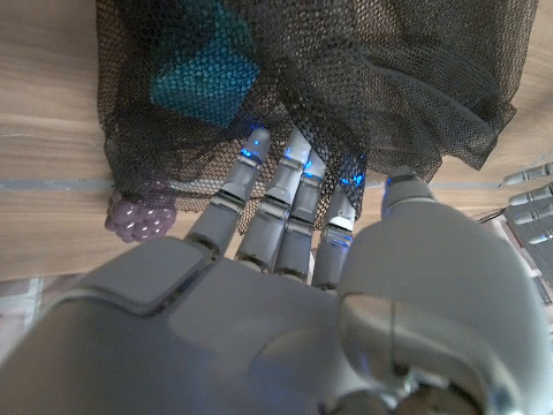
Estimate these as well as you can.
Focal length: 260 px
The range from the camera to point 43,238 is 38.6 cm.
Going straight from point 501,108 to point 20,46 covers 45.0 cm.
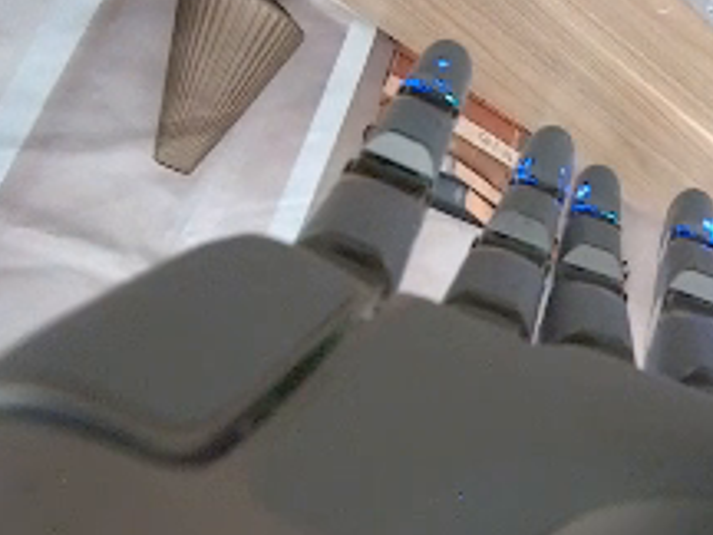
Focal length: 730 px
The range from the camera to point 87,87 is 50.0 cm.
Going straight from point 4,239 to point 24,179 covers 3.1 cm.
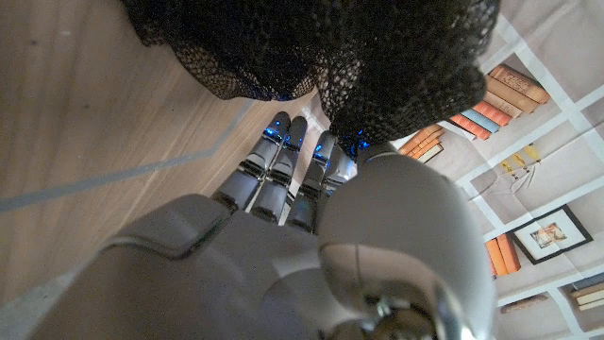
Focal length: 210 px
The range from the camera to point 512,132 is 42.7 cm.
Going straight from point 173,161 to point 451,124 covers 52.5 cm.
